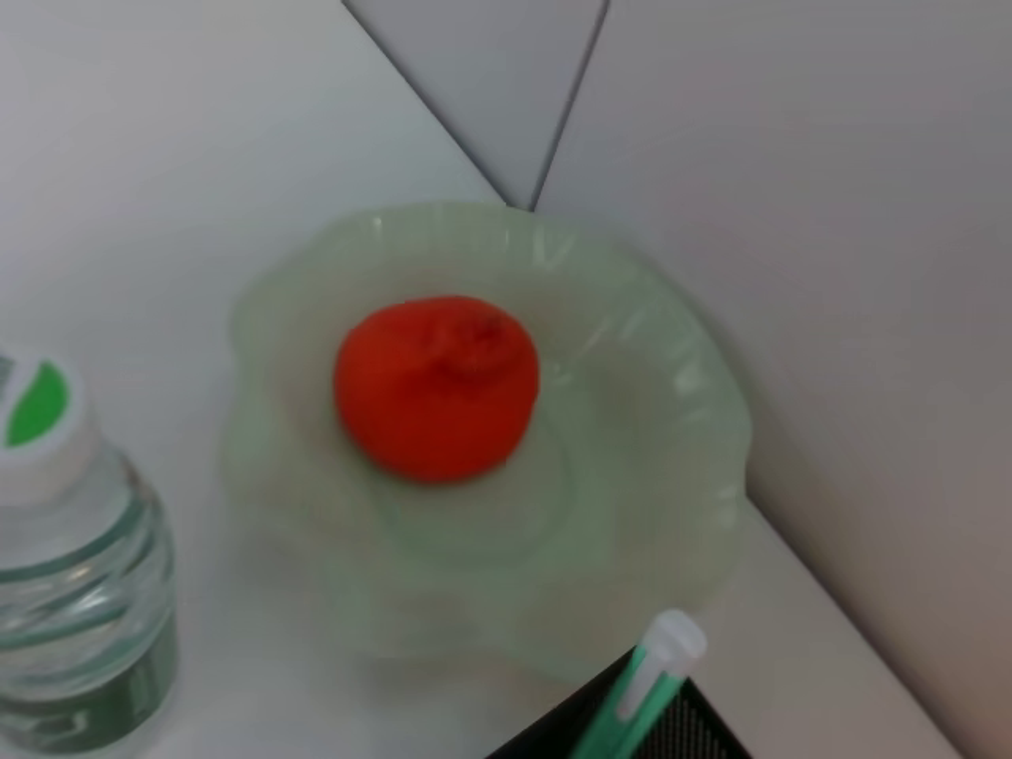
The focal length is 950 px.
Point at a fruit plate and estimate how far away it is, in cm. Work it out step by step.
Location: (664, 476)
Edges: (235, 403), (744, 471)
Size in the image = √((744 − 235)² + (471 − 403)²) = 514 px
True size ≈ 20.9 cm
Depth = focal length × true size / size in the image = 950 × 20.9 / 514 = 38.6 cm
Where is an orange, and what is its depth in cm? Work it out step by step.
Location: (438, 385)
Edges: (335, 398), (540, 381)
Size in the image = √((540 − 335)² + (398 − 381)²) = 206 px
True size ≈ 8.5 cm
Depth = focal length × true size / size in the image = 950 × 8.5 / 206 = 39.2 cm
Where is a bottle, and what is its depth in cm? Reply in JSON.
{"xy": [64, 539], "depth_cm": 21.7}
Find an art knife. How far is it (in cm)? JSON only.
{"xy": [649, 682], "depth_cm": 26.4}
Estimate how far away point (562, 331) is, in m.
0.443
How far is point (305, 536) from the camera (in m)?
0.380
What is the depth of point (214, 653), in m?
0.348
